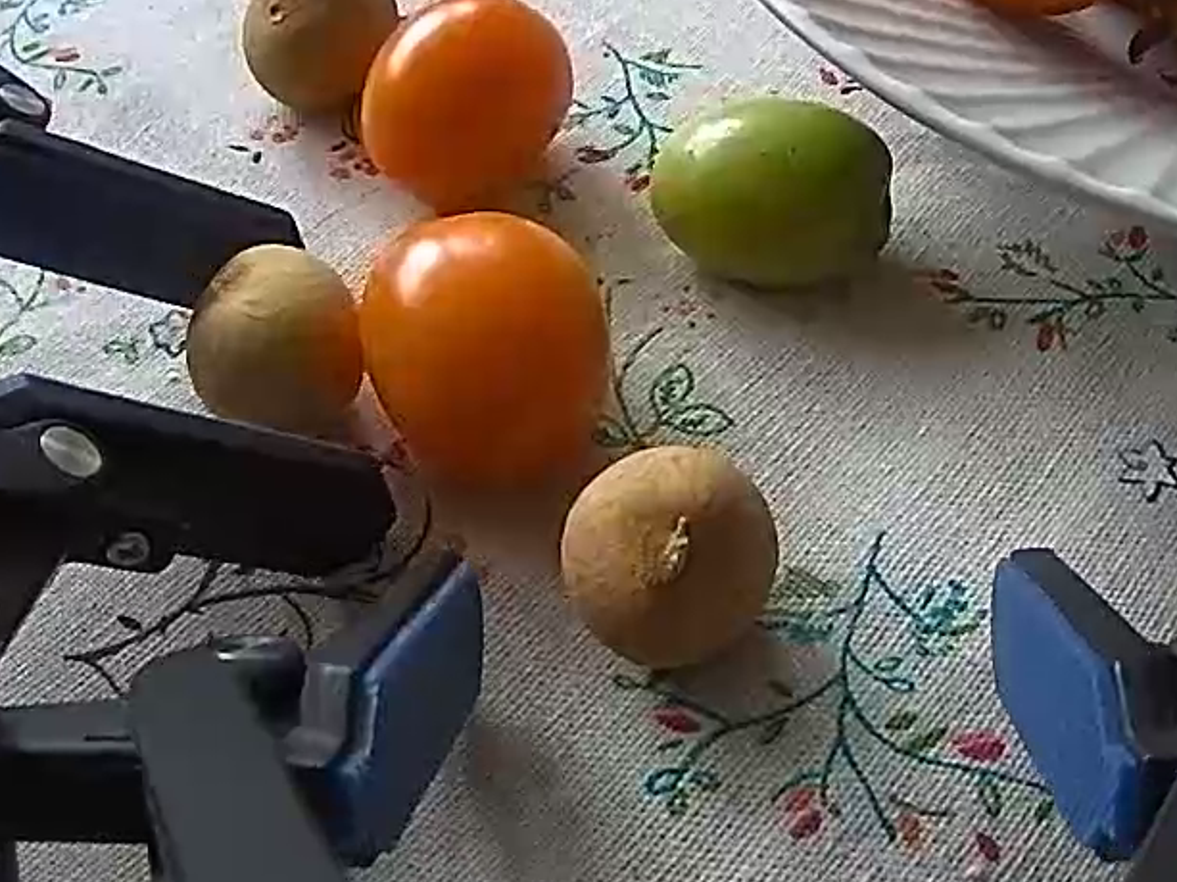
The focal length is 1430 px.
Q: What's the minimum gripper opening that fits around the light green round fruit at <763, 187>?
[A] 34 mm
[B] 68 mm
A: A
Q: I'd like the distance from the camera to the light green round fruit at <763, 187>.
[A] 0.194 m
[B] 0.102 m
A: A
